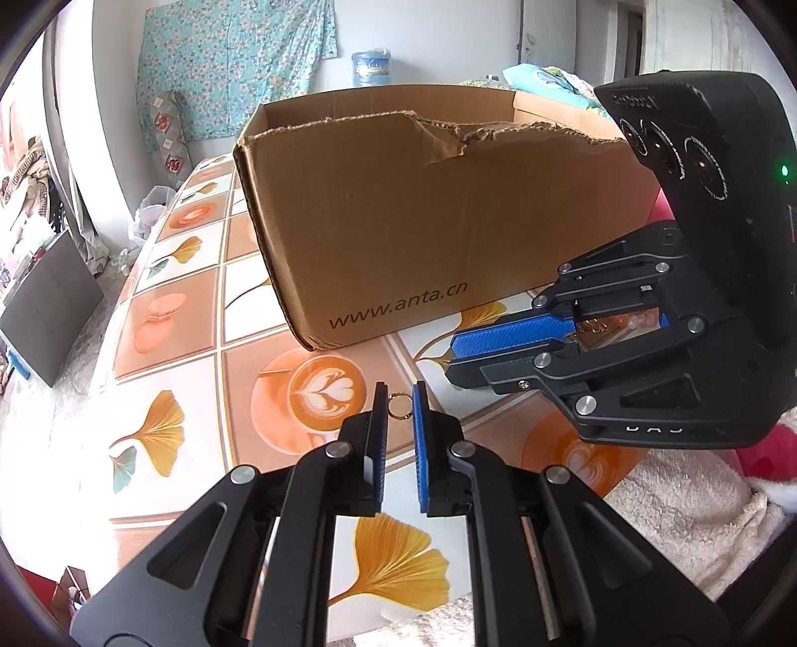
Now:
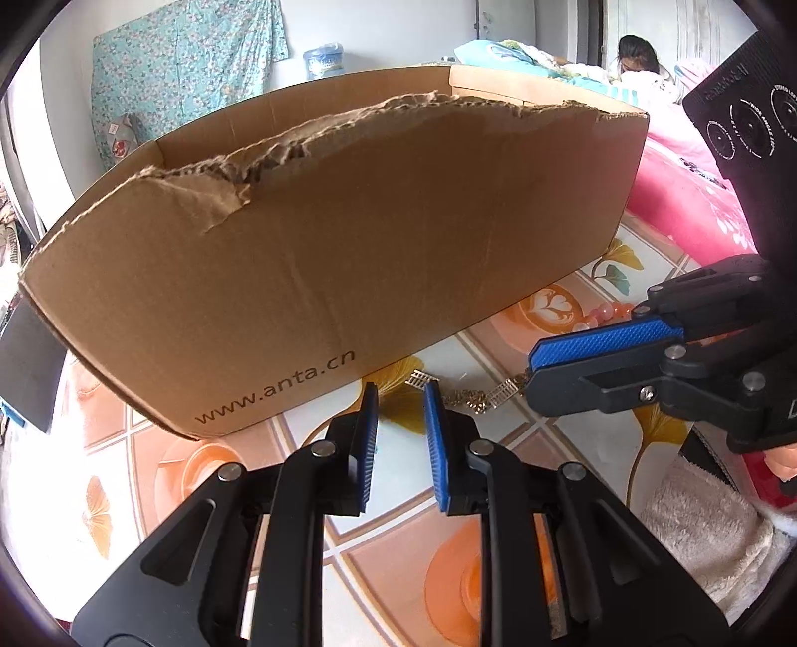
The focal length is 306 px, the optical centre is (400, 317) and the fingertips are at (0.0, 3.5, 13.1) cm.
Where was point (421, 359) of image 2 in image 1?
[503, 305]
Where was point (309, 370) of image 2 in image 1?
[434, 292]
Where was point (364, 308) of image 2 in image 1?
[486, 249]
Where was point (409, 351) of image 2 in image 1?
[497, 296]
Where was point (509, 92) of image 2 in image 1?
[565, 121]
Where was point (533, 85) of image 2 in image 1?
[584, 117]
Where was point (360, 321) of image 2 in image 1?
[480, 258]
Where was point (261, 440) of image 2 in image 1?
[379, 355]
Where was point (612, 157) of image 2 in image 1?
[641, 180]
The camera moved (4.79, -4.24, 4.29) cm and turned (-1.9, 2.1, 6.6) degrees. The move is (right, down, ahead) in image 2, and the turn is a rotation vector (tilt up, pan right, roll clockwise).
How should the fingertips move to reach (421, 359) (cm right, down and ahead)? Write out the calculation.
In image 1: (503, 305)
Lens distortion: small
With the camera's turn undone = (503, 305) rotated by (1.9, -2.1, -6.6) degrees = (488, 284)
Shift in y = 284 − 359 = -75 px
Pixels from centre = 284 − 317 = -33 px
Depth = (focal length × move down − pixels from centre × move ahead) ÷ shift = (306 × (-4.24) − (-33) × 4.29) ÷ (-75) = (-1297.44 − (-141.57)) ÷ (-75) = -1155.87 ÷ (-75) = 15.4 cm
Right of the camera = (x − centre x) × depth ÷ focal length = (421 − 400) × 15.4 ÷ 306 = 1.1 cm
Down from the camera = (y − centre y) × depth ÷ focal length = (359 − 317) × 15.4 ÷ 306 = 2.1 cm
Offset = (right, down, depth) − fingertips = (1.1, 2.1, 15.4) − (0.0, 3.5, 13.1) = (1.1, -1.4, 2.3) cm
Between the fingers? no
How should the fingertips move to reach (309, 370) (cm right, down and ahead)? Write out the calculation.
In image 1: (434, 292)
Lens distortion: small
With the camera's turn undone = (434, 292) rotated by (1.9, -2.1, -6.6) degrees = (419, 279)
Shift in x = 419 − 309 = 110 px
Pixels from centre = 419 − 400 = 19 px
Depth = (focal length × move right − pixels from centre × move ahead) ÷ shift = (306 × 4.79 − 19 × 4.29) ÷ 110 = (1465.74 − 81.51) ÷ 110 = 1384.23 ÷ 110 = 12.6 cm
Right of the camera ≈ -3.9 cm
Down from the camera ≈ 2.3 cm
Offset = (right, down, depth) − fingertips = (-3.9, 2.3, 12.6) − (0.0, 3.5, 13.1) = (-3.9, -1.2, -0.5) cm
Between the fingers? maybe
